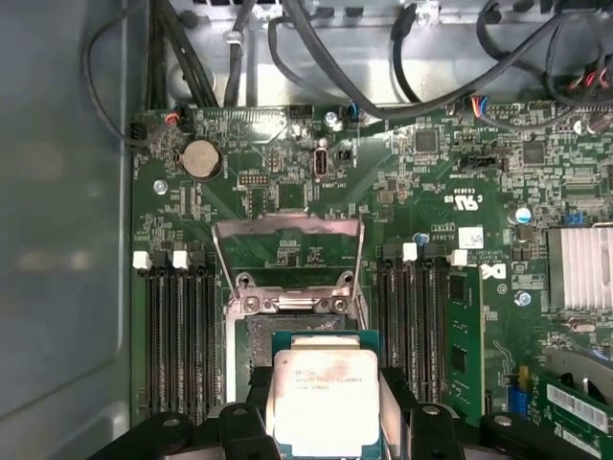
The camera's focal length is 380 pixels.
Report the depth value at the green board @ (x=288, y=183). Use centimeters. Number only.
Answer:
20.8
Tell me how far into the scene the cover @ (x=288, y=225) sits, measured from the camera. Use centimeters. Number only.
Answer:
20.6
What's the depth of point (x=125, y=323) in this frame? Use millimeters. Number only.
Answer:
203
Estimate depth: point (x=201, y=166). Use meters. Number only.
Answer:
0.204
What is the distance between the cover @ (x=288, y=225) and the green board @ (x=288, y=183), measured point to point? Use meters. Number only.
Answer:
0.023
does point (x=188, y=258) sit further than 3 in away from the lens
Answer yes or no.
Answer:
Yes.
